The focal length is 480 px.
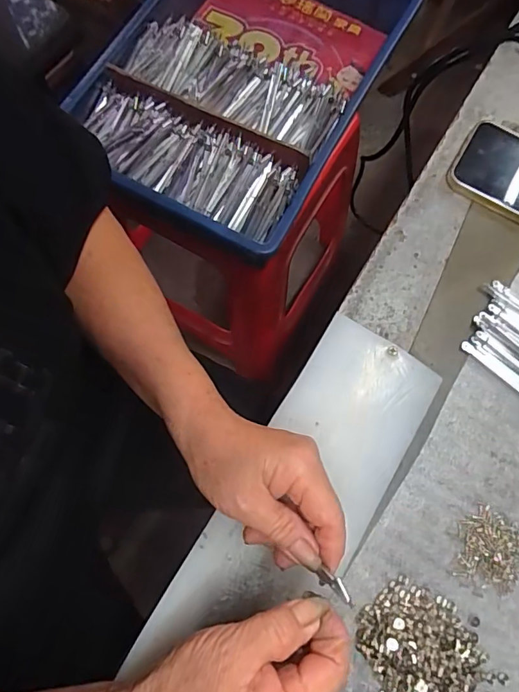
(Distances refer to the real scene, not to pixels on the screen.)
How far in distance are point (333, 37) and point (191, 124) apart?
0.286 metres

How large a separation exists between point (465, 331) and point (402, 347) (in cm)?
5.1

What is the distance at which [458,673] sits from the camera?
11.86 inches

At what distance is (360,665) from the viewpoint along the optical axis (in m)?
0.307

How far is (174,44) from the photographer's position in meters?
0.530

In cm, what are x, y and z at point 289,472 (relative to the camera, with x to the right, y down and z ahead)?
(1.7, 6.9, 26.2)

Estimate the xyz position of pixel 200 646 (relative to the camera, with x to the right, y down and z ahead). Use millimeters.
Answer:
(-29, 149, 239)

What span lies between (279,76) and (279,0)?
0.712 ft

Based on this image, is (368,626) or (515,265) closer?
(368,626)

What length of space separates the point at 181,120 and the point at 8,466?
1.268ft

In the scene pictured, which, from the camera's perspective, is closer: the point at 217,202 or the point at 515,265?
the point at 515,265

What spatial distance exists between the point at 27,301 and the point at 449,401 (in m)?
0.289

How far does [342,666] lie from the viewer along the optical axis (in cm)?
23.9

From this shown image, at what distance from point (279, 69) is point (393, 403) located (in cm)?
38.9

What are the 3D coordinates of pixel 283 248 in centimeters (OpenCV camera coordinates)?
(3.1, -12.0, 59.2)

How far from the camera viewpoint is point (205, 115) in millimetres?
506

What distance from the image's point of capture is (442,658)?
0.302m

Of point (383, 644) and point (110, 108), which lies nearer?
point (383, 644)

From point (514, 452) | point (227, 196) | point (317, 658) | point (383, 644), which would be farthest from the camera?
point (227, 196)

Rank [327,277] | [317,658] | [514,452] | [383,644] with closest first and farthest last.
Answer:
[317,658], [383,644], [514,452], [327,277]

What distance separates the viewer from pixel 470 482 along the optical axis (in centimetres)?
34.0

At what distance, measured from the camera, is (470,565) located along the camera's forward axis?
324 mm

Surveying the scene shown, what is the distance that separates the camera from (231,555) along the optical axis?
1.039 ft
